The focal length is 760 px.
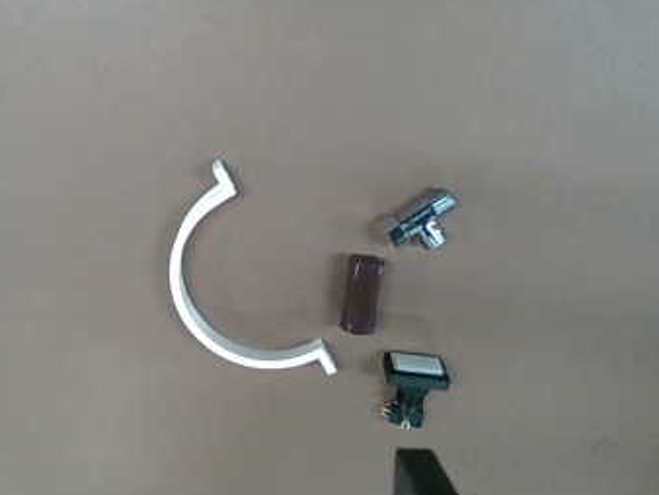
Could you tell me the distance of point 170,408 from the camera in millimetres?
662

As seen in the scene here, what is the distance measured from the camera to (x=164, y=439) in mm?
669

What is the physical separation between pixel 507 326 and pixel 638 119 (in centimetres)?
19.6

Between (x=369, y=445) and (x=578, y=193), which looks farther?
(x=369, y=445)

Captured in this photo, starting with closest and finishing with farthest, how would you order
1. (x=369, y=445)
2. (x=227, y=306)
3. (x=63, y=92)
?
(x=63, y=92), (x=227, y=306), (x=369, y=445)

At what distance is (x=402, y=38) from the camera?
59.8 cm

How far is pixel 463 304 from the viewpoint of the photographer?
0.66 m

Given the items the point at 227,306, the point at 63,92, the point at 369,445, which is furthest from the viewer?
the point at 369,445

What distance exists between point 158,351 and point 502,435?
308 millimetres

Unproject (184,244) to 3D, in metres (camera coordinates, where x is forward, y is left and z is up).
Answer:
(0.612, 0.120, 0.003)

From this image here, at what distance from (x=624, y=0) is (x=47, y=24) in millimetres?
450

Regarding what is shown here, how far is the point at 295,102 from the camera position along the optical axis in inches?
23.75

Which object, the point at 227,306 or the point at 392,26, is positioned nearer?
the point at 392,26

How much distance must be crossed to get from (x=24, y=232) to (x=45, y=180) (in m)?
0.05

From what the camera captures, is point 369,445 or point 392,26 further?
point 369,445

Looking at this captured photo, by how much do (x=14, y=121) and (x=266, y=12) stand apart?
0.22 meters

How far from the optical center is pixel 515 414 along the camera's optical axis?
691mm

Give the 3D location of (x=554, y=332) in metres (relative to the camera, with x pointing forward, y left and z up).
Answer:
(0.675, -0.187, -0.070)

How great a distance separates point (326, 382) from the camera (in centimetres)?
66.8

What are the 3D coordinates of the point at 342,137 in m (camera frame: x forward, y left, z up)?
(0.614, -0.009, 0.089)

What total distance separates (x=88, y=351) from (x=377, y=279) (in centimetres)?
25.5

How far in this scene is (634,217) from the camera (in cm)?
65.4

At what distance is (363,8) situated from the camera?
59.0 cm
